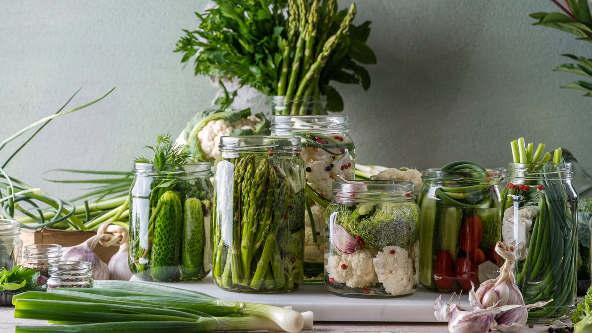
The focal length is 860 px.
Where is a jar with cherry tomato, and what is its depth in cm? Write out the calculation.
Location: (459, 226)
Opposite edges: (453, 290), (465, 161)
Size in the image = √((465 − 453)² + (290 − 161)²) = 130 px
Real size ≈ 14.6 cm
Distance = focal length × real size / size in the image = 860 × 14.6 / 130 = 96.6 cm
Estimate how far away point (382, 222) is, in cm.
93.4
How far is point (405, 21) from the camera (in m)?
1.543
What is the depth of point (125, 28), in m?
1.593
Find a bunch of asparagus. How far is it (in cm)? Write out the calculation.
Location: (259, 224)
Opposite edges: (256, 290), (261, 154)
Size in the image = √((261 − 256)² + (290 − 154)²) = 136 px
Real size ≈ 15.4 cm
Distance = focal length × real size / size in the image = 860 × 15.4 / 136 = 97.4 cm
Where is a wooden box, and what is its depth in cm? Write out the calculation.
Location: (64, 240)
Opposite edges: (21, 231), (118, 249)
Size in the image = √((118 − 21)² + (249 − 231)²) = 99 px
Real size ≈ 14.3 cm
Distance = focal length × real size / size in the image = 860 × 14.3 / 99 = 124.2 cm
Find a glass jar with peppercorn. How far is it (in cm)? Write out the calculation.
Location: (319, 175)
Opposite edges: (312, 101), (317, 281)
Size in the image = √((317 − 312)² + (281 − 101)²) = 180 px
Real size ≈ 21.6 cm
Distance = focal length × real size / size in the image = 860 × 21.6 / 180 = 103.2 cm
